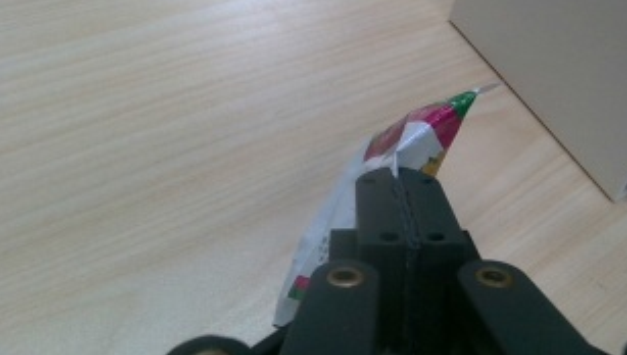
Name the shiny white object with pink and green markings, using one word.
Packet
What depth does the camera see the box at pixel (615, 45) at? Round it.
15 centimetres
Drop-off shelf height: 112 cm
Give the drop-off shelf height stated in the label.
The drop-off shelf height is 112 cm.
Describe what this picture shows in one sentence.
A black gripper is over a shiny, colourful packet on a pale wood-grain surface, with a plain greyish-beige, box-like object in the top right corner.
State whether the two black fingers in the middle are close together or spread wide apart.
The two black fingers are close together.
